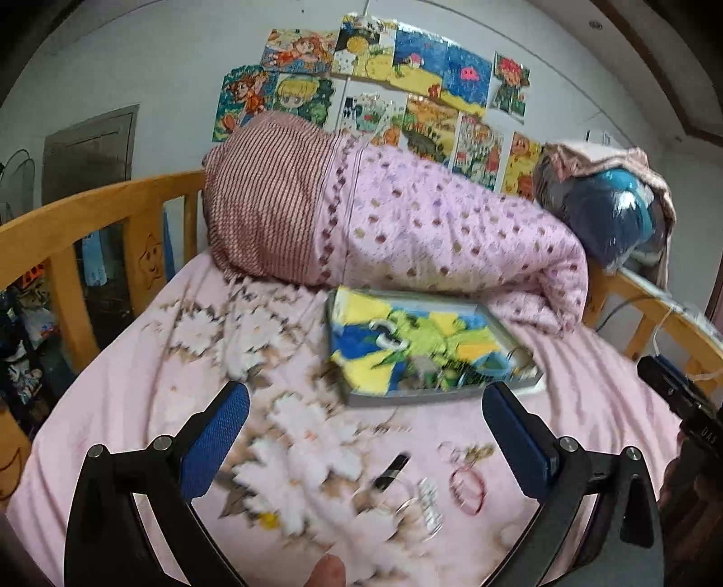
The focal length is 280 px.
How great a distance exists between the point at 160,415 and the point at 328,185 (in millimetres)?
472

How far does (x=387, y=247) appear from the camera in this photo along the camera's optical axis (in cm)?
49.7

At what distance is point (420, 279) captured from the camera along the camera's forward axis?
21.08 inches

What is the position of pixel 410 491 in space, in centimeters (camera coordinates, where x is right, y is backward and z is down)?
(4.7, -22.9, 18.8)

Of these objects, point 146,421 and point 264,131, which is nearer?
point 146,421

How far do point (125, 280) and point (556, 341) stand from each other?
2.988 feet

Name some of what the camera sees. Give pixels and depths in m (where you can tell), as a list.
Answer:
- red loop bracelet [467,491]
- rolled pink dotted quilt [406,226]: 0.505 m
- shallow grey tray [452,395]: 0.348 m
- black hair clip [391,472]: 0.248 m
- white clip [429,501]: 0.220 m

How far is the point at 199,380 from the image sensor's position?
28.7 cm

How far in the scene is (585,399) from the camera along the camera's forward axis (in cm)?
36.4

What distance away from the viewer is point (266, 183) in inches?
18.81

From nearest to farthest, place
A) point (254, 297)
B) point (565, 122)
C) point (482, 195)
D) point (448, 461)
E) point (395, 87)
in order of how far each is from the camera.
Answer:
1. point (448, 461)
2. point (254, 297)
3. point (482, 195)
4. point (395, 87)
5. point (565, 122)

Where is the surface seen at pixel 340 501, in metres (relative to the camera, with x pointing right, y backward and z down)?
(-0.021, -0.211, 0.184)

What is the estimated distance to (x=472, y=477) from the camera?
250mm

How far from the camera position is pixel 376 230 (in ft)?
1.647

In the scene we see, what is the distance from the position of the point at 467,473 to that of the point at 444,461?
1.25 inches

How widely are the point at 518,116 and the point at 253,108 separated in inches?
50.94

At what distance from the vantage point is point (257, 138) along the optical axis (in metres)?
0.511

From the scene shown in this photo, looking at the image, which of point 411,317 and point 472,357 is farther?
point 411,317
